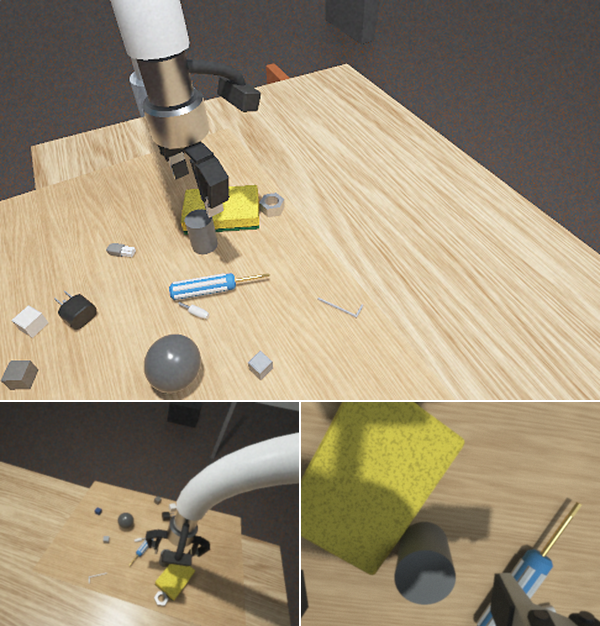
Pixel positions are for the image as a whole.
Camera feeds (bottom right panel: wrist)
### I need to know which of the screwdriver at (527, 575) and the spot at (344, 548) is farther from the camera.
screwdriver at (527, 575)

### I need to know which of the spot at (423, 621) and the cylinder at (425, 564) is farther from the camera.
spot at (423, 621)

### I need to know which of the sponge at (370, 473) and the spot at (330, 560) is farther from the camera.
spot at (330, 560)

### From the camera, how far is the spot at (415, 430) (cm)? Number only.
15.3

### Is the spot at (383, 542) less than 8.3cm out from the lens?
Nope

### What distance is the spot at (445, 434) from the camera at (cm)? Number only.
15.5

